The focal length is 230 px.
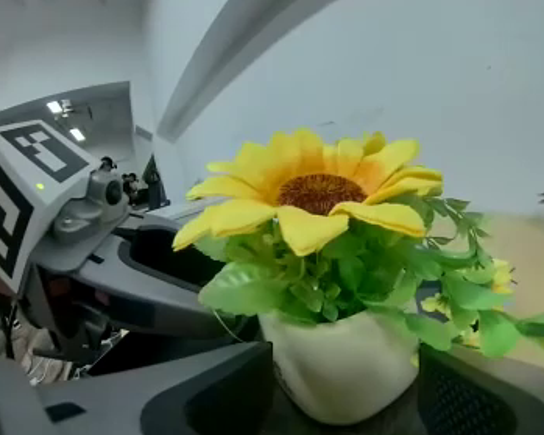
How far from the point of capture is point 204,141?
1.64 m

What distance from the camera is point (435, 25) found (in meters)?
0.33

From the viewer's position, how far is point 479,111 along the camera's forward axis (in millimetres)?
315

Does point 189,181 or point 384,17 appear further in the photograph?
point 189,181

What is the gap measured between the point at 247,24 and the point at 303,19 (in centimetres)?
33.7

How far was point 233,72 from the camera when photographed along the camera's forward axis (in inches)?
42.07

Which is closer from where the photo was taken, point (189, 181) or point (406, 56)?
point (406, 56)

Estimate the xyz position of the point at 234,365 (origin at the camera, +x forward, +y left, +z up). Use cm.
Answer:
(7.4, 1.5, -5.0)

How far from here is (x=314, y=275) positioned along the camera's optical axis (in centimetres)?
9.9

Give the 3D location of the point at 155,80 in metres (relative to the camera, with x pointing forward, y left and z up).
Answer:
(2.004, 1.117, 1.228)

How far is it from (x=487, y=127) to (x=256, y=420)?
1.756 ft

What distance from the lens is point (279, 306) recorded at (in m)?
0.10

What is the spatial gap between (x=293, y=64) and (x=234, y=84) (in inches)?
18.28

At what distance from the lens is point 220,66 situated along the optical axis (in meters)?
1.16

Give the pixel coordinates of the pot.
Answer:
(342, 364)

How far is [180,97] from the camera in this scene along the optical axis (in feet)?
5.23

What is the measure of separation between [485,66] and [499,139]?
0.478ft

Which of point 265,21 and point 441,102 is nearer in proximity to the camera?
point 441,102
